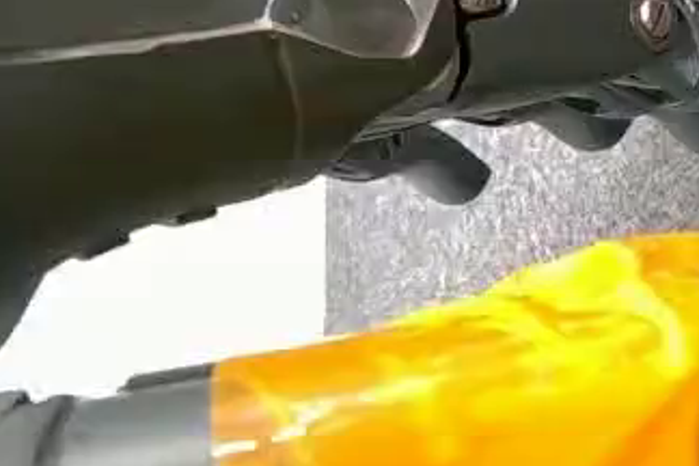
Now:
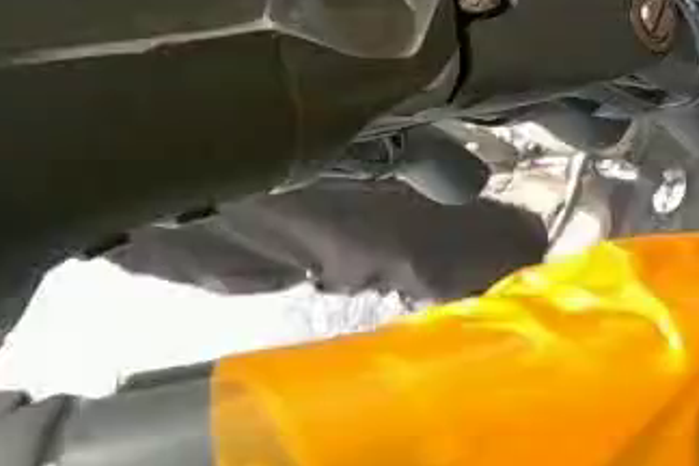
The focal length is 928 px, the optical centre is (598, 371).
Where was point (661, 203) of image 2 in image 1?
out of view
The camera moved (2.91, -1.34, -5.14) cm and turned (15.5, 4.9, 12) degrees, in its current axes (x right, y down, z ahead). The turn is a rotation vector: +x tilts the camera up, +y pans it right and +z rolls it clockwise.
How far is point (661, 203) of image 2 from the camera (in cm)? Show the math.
In image 1: out of view, so can't triangulate
Depth ≈ 82.2 cm
